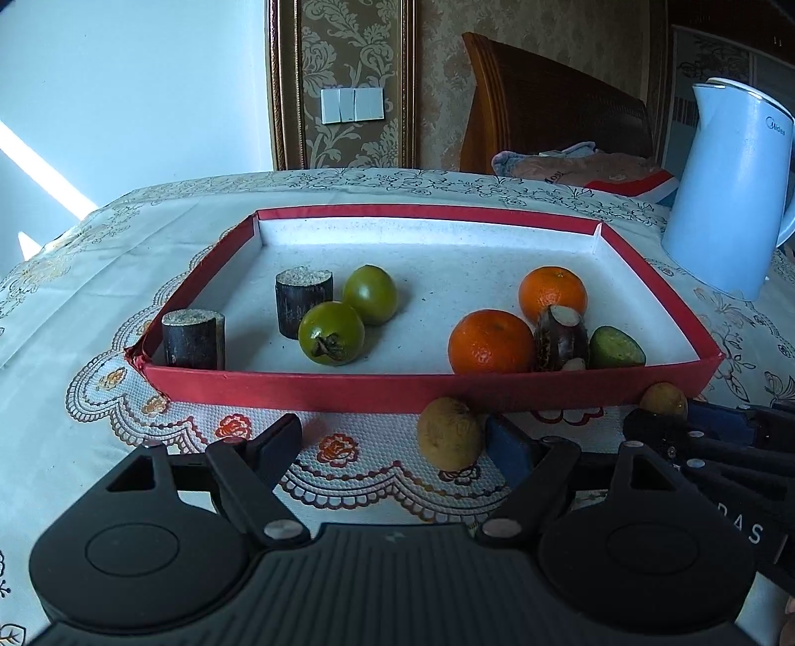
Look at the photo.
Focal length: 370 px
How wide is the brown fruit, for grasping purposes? 0.029 meters
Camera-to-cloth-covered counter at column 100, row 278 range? 0.284 meters
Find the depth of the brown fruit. 0.136 meters
